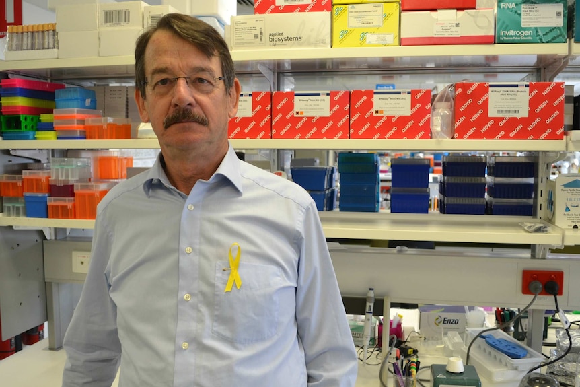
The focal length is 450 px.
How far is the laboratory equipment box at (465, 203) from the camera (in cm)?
176.1
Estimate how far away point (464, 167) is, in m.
1.744
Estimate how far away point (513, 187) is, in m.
1.722
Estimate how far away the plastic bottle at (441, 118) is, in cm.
156.1
